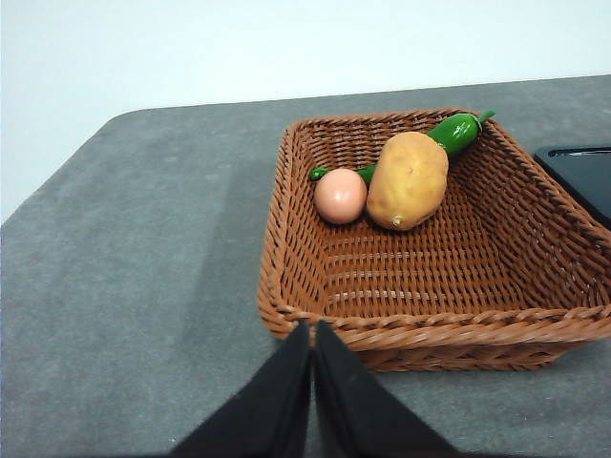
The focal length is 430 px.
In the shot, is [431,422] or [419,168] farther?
[419,168]

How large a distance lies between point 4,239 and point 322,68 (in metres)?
0.491

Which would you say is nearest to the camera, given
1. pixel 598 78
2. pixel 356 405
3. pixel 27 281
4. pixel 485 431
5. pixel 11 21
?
pixel 356 405

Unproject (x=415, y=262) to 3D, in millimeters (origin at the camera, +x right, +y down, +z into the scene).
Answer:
(76, 25, 318)

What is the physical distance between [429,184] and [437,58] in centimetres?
46.0

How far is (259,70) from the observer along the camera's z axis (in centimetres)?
67.9

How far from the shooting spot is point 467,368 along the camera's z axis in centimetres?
24.7

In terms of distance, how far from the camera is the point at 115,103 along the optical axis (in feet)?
2.266

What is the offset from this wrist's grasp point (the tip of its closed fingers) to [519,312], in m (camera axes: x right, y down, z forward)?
(0.094, 0.008, 0.076)

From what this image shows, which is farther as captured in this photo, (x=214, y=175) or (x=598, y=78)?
(x=598, y=78)

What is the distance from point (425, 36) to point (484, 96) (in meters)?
0.130

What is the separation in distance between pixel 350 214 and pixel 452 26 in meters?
0.477

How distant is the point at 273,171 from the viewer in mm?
485

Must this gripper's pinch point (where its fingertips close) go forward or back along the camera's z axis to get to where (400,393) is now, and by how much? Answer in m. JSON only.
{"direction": "forward", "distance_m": 0.115}

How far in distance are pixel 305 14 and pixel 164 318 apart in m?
0.517

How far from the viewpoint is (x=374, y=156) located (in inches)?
17.32

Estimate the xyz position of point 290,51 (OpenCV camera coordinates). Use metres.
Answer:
(-0.034, -0.274, 0.667)

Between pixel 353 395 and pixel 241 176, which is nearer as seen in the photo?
pixel 353 395

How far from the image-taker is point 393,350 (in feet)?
0.711

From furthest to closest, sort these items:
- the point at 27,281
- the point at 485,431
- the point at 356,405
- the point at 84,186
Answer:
the point at 84,186 → the point at 27,281 → the point at 485,431 → the point at 356,405

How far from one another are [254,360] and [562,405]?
171mm

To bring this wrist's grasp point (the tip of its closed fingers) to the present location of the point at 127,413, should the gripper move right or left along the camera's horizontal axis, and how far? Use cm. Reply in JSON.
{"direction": "left", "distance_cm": 10.2}

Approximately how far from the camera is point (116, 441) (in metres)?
0.224

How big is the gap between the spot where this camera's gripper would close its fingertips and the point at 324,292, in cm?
17.3

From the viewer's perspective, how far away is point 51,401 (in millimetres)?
247

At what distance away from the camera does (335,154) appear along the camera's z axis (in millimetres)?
441

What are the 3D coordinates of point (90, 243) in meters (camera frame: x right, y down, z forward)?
(-0.195, 0.013, 0.381)
